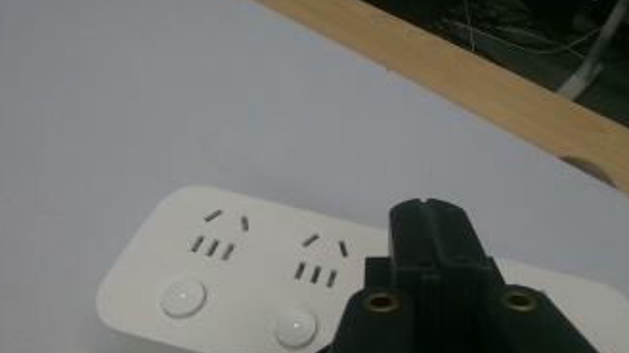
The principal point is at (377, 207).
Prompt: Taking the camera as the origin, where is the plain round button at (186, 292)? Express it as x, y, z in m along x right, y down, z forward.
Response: [-0.068, 0.030, 0.147]

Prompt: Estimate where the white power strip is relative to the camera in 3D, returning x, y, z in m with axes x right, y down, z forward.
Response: [-0.053, 0.027, 0.154]

